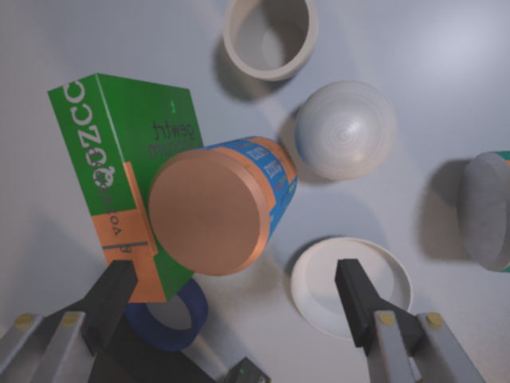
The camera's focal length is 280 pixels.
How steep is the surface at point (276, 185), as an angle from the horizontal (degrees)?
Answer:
90 degrees.
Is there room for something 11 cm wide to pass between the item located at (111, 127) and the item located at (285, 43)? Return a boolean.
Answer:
False
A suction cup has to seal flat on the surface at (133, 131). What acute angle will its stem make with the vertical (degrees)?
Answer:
90 degrees.
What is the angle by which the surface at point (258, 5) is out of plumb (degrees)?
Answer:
7 degrees.
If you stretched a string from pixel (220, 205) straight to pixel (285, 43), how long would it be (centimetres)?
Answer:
15 cm.
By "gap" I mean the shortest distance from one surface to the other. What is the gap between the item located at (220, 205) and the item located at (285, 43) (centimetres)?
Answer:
4 cm.
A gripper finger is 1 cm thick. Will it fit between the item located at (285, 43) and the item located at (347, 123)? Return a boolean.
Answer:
True
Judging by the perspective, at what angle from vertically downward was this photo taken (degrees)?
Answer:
22 degrees.
